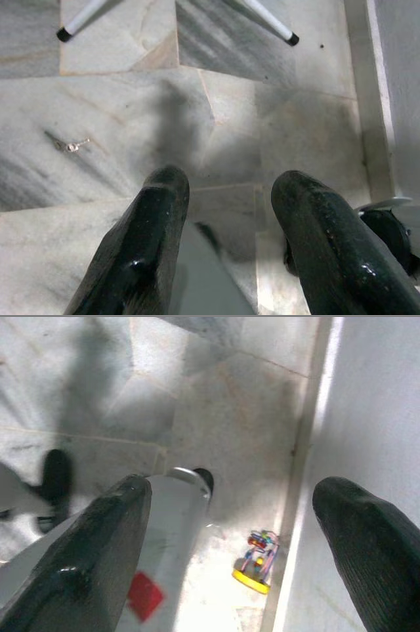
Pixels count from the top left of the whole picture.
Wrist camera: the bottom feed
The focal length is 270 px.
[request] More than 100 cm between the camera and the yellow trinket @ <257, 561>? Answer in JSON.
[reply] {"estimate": false}
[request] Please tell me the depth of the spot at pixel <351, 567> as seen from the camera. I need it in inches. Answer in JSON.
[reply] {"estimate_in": 3.1}
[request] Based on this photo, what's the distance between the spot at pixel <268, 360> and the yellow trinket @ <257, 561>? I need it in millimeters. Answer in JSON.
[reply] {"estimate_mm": 464}
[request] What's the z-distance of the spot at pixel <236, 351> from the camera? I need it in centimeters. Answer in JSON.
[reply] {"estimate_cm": 61.1}
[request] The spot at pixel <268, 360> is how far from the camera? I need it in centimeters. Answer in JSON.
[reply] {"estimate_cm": 61.1}
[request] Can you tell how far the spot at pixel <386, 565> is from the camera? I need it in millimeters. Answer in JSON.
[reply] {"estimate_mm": 64}
